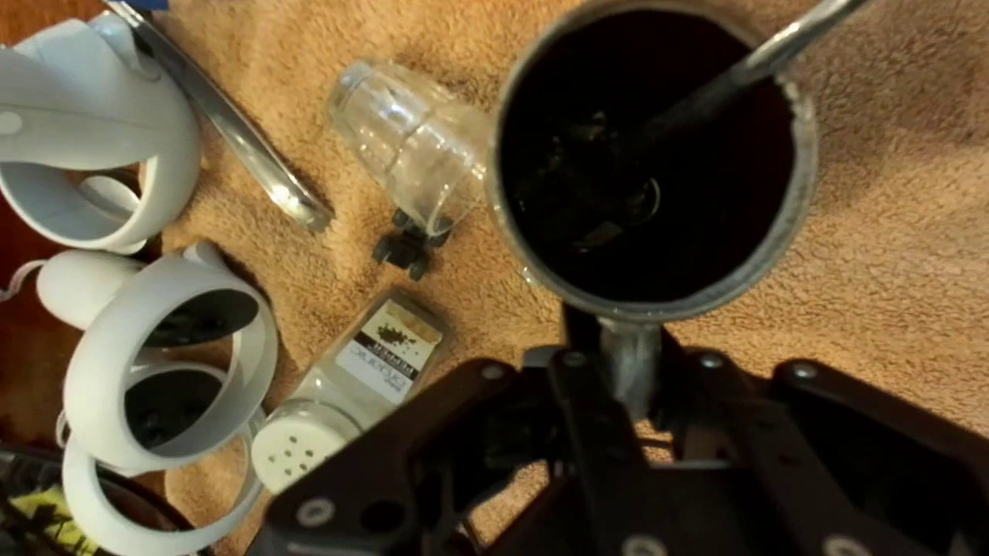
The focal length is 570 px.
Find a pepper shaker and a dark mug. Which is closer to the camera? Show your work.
Pepper shaker: pixel (363, 378), depth ≈ 21.2 cm
Dark mug: pixel (803, 165), depth ≈ 12.2 cm
Depths: 12.2 < 21.2
Closer to the camera: dark mug
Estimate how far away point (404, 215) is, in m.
0.241
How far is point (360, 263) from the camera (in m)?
0.269
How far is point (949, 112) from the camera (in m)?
0.209
